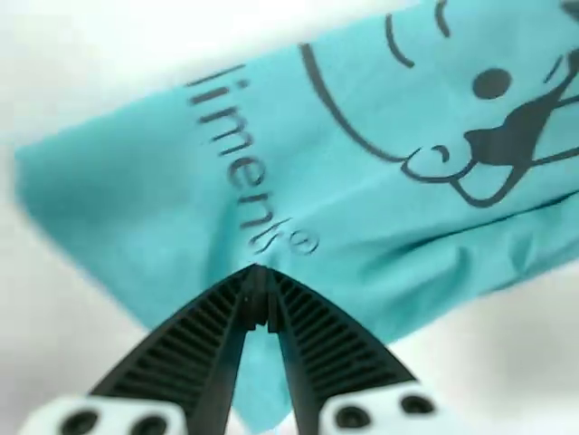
### Next, the distance between the point at [148, 284] and the point at [214, 296]. [centimeters] Format: JSON
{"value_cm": 8.2}

### From the camera's viewpoint, is the point at [148, 284] closer in than the point at [214, 296]? Format: JSON
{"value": false}

### The point at [209, 259] from the point at [349, 111], distance (centimeters)? Format: JSON
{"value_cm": 8.6}

### From the camera, how far is the point at [209, 259] (centimeters)? Format: JSON
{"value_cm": 17.9}

